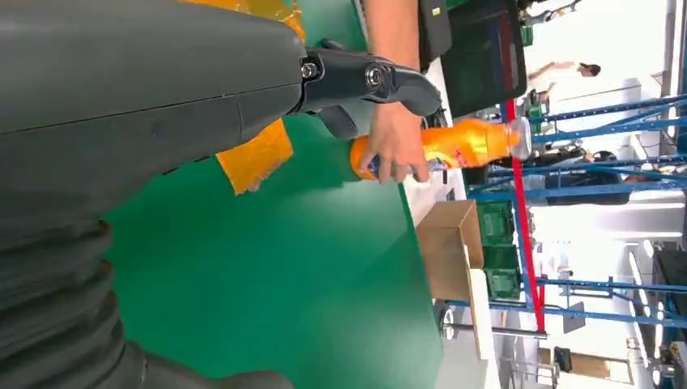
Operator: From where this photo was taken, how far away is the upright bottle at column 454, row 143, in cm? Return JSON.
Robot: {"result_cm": 53.6}
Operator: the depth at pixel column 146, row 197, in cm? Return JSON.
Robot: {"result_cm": 31.3}
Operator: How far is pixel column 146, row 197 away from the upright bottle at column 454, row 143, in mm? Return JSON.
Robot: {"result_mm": 420}
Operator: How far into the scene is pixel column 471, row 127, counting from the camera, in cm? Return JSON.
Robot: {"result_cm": 52.7}
